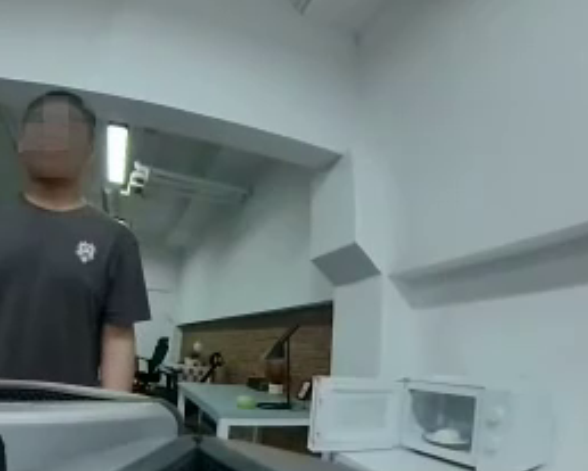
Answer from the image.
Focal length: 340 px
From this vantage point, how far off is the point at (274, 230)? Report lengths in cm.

325.8 centimetres

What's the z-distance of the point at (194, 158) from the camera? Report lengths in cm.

400.6 centimetres

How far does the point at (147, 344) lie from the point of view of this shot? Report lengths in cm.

549.0 centimetres

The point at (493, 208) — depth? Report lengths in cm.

128.1 centimetres

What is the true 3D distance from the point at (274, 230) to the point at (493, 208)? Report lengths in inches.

86.1 inches

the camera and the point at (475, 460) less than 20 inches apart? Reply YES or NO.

NO

